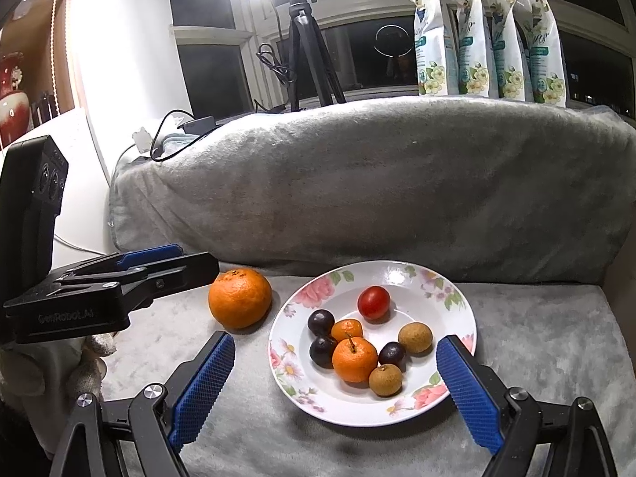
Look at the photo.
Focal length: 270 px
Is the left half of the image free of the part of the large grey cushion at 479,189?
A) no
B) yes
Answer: B
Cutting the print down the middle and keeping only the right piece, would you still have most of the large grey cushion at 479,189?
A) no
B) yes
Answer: B
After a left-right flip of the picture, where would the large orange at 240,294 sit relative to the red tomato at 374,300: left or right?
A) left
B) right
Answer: B
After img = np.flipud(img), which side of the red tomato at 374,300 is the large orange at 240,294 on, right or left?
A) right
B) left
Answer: B
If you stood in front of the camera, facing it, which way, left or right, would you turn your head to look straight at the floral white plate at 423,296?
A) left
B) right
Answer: A
